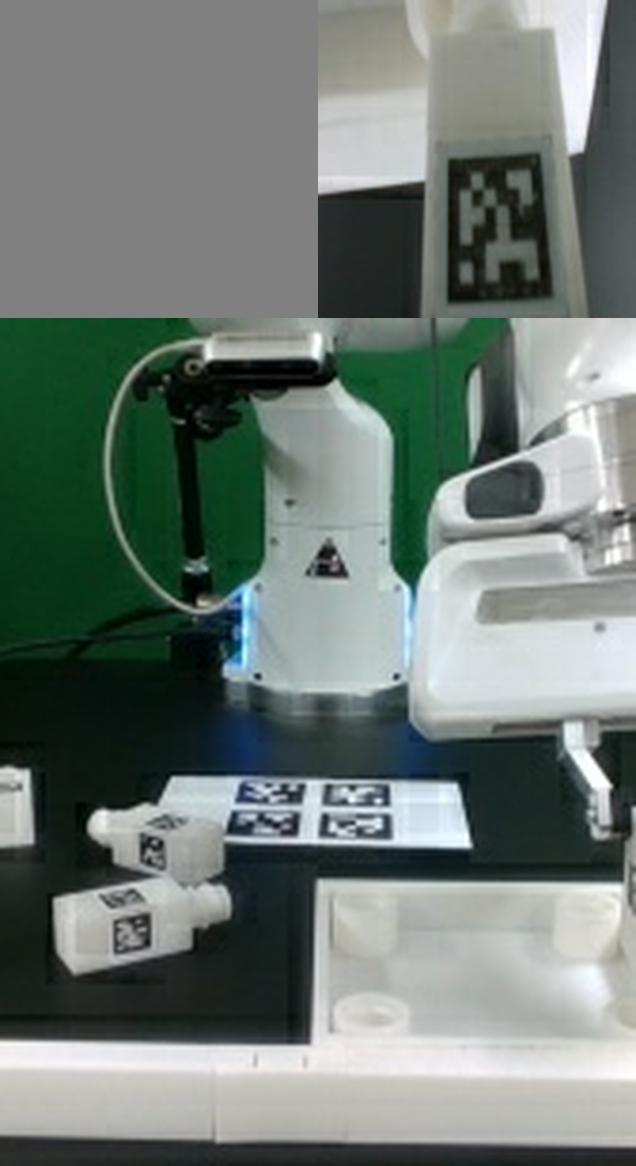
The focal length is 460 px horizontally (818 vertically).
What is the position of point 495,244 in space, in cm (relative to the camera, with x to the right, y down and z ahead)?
(0.3, 0.8, 8.0)

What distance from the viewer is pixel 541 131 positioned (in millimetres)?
87

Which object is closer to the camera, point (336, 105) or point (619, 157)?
point (336, 105)

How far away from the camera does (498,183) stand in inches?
3.30

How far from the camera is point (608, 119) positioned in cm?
21.1

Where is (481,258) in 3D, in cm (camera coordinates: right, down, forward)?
(0.1, 1.0, 7.9)

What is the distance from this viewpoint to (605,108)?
8.18 inches

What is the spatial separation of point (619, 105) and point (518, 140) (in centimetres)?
13.5

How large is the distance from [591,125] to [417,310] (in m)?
0.119

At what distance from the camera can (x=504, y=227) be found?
3.20 inches

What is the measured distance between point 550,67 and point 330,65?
0.311 feet

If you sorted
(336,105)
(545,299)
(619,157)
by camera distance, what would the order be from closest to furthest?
1. (545,299)
2. (336,105)
3. (619,157)

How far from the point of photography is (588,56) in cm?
15.4

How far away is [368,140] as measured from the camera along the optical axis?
0.531ft

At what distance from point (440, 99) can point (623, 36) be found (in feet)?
0.407

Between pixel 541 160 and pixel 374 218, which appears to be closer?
pixel 541 160

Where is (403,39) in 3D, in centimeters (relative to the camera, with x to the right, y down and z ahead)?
(-2.6, -2.4, 16.4)

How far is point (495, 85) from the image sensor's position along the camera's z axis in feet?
0.296

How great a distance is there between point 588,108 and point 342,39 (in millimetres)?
89

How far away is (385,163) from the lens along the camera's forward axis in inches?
6.59

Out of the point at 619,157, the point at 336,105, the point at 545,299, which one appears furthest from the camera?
the point at 619,157

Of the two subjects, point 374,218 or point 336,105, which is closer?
point 336,105
